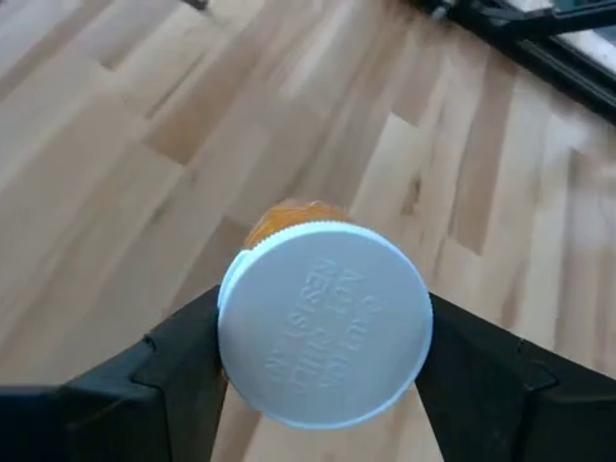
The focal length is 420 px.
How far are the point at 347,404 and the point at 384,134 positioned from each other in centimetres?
35.4

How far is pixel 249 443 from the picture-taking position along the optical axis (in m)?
0.261

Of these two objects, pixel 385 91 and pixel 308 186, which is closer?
pixel 308 186

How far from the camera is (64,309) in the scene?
0.252 m

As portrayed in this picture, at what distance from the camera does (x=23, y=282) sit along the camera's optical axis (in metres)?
0.249

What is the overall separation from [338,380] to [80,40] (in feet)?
1.192

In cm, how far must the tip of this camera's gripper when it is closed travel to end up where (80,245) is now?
22.4

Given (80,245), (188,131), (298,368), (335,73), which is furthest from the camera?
(335,73)

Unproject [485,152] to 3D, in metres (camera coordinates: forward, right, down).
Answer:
(0.453, 0.190, -0.084)

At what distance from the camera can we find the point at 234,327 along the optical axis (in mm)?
83

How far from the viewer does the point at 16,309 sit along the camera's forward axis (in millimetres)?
242

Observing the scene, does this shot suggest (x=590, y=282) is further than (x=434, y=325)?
Yes

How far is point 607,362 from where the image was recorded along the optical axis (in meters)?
0.396

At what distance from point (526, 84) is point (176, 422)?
0.597 m

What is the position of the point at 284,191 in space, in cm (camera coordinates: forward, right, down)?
(34.3, -2.0, -3.2)

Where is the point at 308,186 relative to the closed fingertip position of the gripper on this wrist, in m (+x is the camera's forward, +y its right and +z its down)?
(0.245, -0.005, -0.058)

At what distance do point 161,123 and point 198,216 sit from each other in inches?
3.34

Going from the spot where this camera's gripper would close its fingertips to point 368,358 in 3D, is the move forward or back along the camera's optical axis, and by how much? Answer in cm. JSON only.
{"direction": "back", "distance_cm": 2.3}

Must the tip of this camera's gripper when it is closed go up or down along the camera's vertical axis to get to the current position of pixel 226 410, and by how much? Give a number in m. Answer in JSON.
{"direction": "down", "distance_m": 0.095}

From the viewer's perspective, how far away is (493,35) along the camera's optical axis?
0.529 meters

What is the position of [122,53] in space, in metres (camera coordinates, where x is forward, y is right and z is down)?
(0.340, -0.156, -0.149)

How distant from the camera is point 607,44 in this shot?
62.9 centimetres

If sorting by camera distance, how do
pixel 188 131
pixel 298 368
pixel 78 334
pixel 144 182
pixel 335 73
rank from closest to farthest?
pixel 298 368 < pixel 78 334 < pixel 144 182 < pixel 188 131 < pixel 335 73

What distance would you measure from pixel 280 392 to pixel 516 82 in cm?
55.8

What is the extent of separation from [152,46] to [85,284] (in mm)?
215

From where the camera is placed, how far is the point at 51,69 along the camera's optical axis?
31.1 cm

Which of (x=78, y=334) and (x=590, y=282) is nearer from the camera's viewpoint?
(x=78, y=334)
